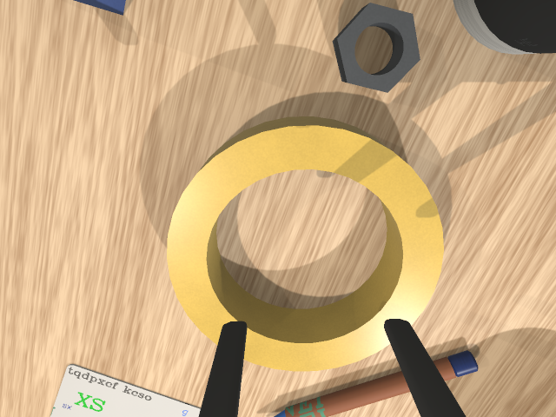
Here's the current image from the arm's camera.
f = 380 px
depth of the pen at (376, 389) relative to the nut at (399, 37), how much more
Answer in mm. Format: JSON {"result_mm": 59}
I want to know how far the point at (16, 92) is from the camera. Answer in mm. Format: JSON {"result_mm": 148}
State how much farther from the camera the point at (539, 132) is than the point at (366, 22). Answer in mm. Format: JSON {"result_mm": 26}
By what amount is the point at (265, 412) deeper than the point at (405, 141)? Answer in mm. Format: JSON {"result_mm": 54}
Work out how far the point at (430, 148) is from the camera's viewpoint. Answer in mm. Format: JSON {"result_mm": 154}
